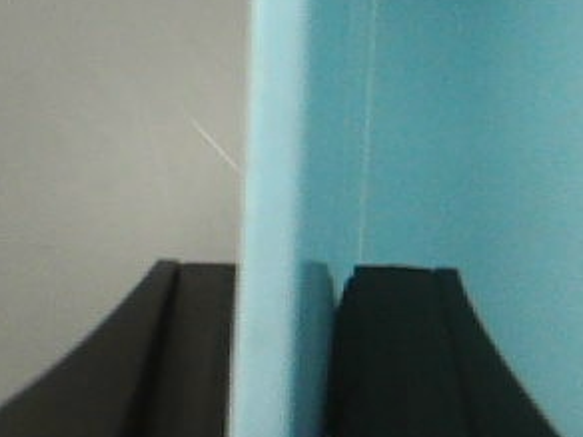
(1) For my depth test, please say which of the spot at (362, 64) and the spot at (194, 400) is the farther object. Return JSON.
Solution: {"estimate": "spot at (362, 64)"}
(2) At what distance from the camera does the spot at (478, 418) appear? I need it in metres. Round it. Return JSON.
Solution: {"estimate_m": 0.09}
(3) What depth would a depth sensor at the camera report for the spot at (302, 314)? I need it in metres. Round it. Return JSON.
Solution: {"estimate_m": 0.09}
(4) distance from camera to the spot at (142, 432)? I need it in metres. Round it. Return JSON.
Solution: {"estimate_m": 0.09}
